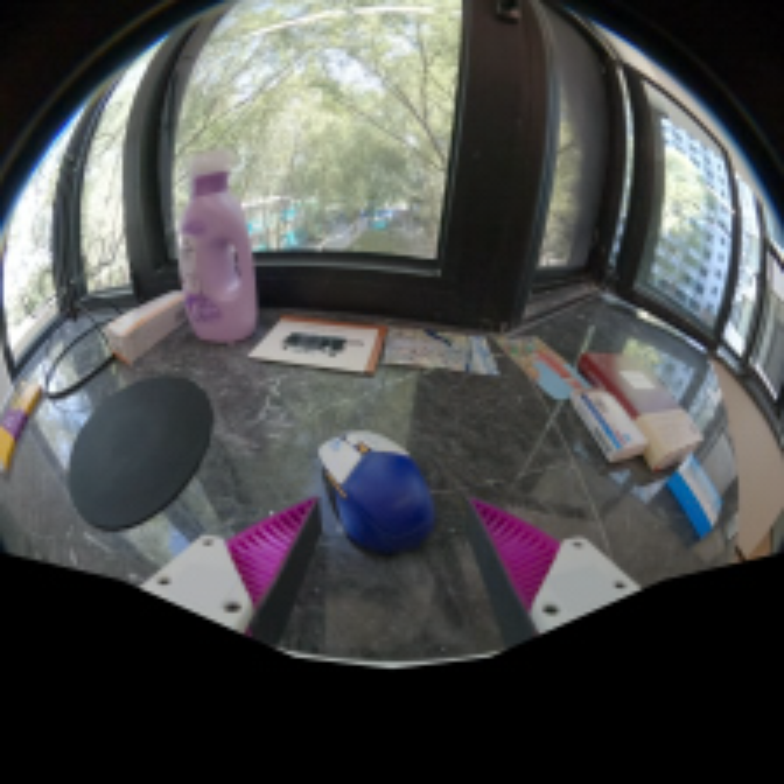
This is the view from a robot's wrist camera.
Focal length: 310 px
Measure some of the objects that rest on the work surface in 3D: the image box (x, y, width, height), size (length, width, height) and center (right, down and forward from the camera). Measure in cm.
blue computer mouse: [318, 430, 116, 123]; [10.1, 5.9, 4.2]; [-1.5, 6.9, 21.1] cm

